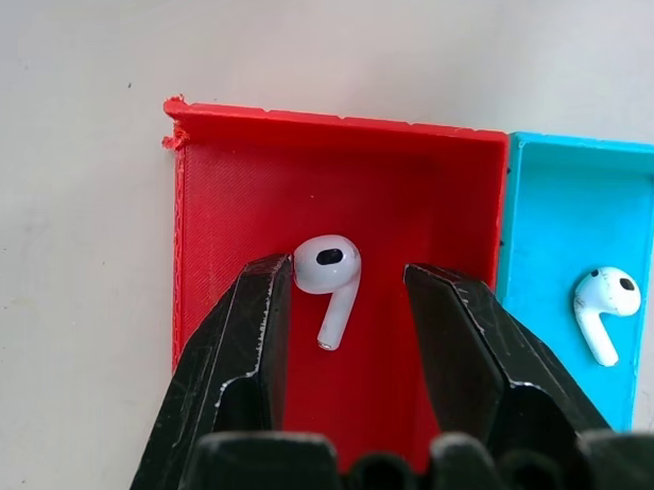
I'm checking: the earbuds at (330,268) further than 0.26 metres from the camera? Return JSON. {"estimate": false}
